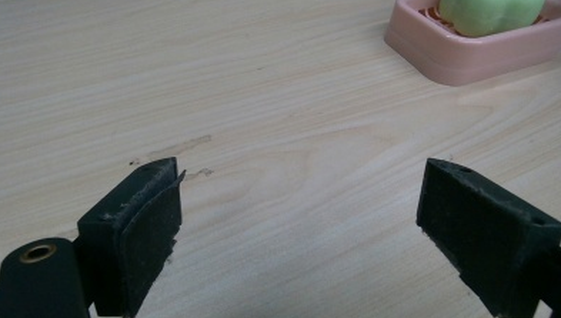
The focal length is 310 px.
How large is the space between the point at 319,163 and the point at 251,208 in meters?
0.05

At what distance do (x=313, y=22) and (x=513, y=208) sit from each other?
262mm

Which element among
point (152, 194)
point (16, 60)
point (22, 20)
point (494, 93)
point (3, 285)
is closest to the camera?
point (3, 285)

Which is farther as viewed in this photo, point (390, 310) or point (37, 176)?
point (37, 176)

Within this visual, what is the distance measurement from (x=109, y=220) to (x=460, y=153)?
19.1 centimetres

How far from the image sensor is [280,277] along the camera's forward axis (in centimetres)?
14.1

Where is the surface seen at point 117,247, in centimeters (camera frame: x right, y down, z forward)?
(-3.3, 1.8, 6.2)

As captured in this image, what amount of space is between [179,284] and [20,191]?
0.365 ft

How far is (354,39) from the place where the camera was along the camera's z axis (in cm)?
27.0

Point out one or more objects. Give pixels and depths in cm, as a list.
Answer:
- faint scuff [177, 147]: 19.0 cm

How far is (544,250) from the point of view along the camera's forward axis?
2.56 inches

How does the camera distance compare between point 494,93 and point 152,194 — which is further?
point 494,93

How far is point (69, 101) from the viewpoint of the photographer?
0.22 m

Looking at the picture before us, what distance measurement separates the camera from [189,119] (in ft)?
0.67

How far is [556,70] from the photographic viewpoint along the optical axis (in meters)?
0.24

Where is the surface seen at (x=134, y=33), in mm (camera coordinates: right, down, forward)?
(-134, -116, 277)

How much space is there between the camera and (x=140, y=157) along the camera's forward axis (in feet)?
0.60

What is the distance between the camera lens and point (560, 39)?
23.2cm
